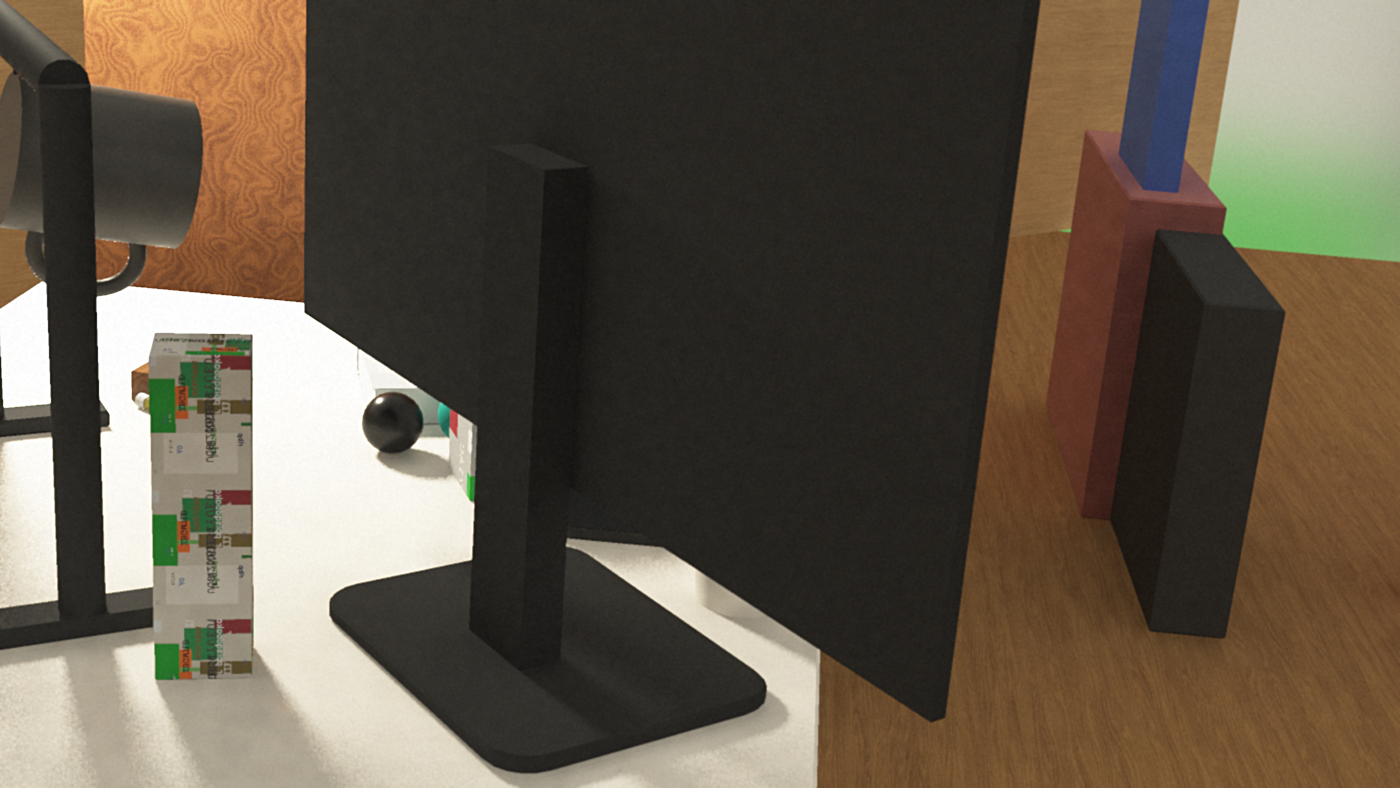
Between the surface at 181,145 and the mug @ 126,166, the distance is 0.03 m.
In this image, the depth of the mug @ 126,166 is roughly 1.05 m.
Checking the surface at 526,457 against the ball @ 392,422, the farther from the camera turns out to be the ball @ 392,422.
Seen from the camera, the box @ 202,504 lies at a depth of 0.95 m.
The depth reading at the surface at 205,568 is 0.96 m.
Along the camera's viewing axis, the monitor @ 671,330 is 0.88 m out.
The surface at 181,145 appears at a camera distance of 1.06 m.
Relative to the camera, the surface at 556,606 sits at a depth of 1.00 m.
